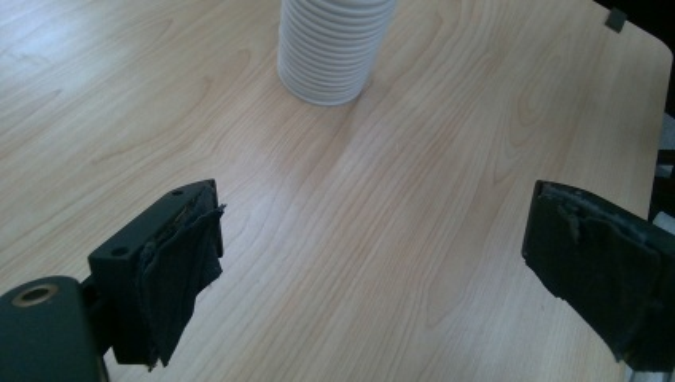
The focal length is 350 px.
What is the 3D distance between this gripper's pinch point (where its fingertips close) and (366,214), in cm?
12.4

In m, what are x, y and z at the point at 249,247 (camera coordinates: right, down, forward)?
(-0.053, 0.034, 0.208)

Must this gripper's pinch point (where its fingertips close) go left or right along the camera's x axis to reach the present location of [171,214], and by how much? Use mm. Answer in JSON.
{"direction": "left", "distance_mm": 46}

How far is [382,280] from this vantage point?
0.710 ft

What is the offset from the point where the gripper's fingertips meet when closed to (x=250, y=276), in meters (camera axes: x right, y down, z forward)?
(-0.060, 0.047, 0.089)

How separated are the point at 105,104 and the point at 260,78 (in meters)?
0.107

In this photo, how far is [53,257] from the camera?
0.184 m

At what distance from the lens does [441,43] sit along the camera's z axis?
334 millimetres

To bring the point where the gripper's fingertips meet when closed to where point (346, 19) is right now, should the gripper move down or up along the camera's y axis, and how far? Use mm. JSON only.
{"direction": "up", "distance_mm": 103}

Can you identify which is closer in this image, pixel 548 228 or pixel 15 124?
pixel 548 228

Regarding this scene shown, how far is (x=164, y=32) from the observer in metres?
0.269

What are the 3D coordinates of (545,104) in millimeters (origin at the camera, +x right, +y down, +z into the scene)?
(198, -83, 327)

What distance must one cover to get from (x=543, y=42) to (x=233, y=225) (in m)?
0.378

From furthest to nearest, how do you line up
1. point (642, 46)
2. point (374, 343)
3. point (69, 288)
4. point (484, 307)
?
point (642, 46)
point (484, 307)
point (374, 343)
point (69, 288)

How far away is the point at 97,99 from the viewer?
0.231 meters

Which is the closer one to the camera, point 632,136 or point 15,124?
point 15,124

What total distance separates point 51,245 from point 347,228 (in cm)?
16.7

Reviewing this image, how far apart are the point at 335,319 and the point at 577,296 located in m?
0.148

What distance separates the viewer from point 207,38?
0.901 feet

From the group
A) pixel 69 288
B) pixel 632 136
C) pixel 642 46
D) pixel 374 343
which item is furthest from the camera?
pixel 642 46

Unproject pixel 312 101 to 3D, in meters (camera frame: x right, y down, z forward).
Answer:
(-0.019, -0.069, 0.265)

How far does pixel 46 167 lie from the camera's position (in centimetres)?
20.4

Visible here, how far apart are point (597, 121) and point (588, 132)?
24 millimetres

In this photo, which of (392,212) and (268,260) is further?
(392,212)

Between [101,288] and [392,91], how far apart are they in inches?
10.46

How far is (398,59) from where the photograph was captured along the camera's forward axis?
1.021ft

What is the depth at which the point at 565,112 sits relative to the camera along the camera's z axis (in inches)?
12.91
